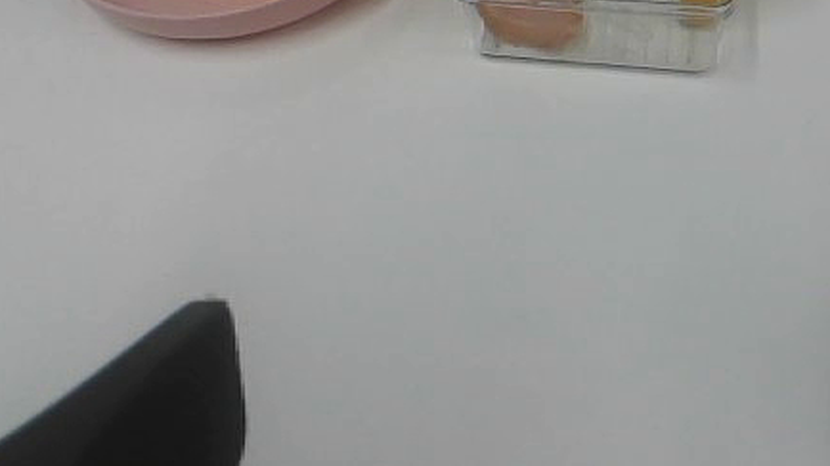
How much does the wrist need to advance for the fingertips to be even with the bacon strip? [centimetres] 34.7 cm.
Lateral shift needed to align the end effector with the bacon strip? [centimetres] 1.7 cm right.
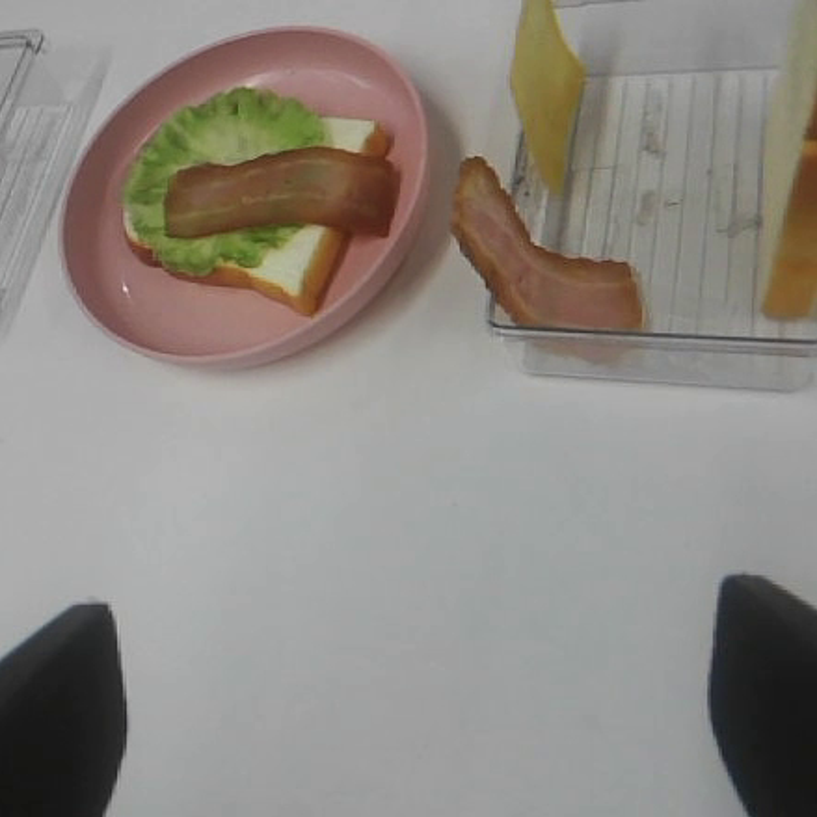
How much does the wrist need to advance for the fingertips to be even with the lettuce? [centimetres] 42.0 cm.
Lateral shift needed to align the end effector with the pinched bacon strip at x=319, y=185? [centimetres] 3.2 cm left.
